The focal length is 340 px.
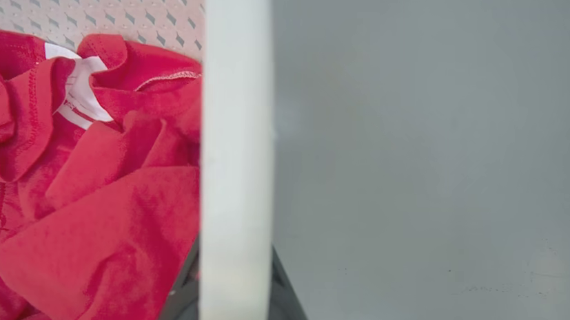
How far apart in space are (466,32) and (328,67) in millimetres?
67

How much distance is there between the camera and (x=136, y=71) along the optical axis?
177 mm

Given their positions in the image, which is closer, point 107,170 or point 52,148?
point 107,170

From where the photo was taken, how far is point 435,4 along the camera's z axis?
194 millimetres

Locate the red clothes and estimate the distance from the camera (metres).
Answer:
[60, 190], 0.145 metres

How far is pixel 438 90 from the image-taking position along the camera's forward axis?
0.604ft

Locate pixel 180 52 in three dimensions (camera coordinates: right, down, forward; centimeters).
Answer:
(-5.6, -5.8, 18.2)

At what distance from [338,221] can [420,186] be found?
1.64 inches

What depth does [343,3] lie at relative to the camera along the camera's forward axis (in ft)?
0.66

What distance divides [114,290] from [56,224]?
39mm

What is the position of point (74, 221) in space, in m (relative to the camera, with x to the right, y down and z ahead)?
(-0.090, 0.026, 0.131)

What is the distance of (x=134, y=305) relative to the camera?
132 millimetres

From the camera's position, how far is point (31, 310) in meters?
0.16

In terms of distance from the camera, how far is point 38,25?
0.585 feet

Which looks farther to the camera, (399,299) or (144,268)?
(399,299)

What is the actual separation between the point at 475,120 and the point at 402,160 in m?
0.04

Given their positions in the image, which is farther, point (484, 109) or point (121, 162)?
point (484, 109)

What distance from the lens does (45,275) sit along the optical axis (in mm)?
129
